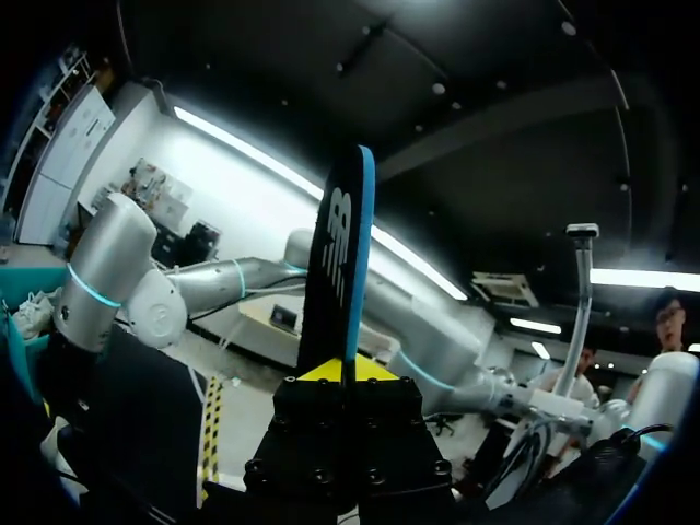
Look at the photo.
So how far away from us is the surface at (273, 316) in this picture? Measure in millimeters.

2728 millimeters

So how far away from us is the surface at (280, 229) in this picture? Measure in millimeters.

2985 millimeters

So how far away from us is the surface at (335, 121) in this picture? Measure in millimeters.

2571 millimeters

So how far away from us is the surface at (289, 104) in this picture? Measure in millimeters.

2529 millimeters

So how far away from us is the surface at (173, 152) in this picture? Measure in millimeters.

2277 millimeters

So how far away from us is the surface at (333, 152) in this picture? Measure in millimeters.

3014 millimeters

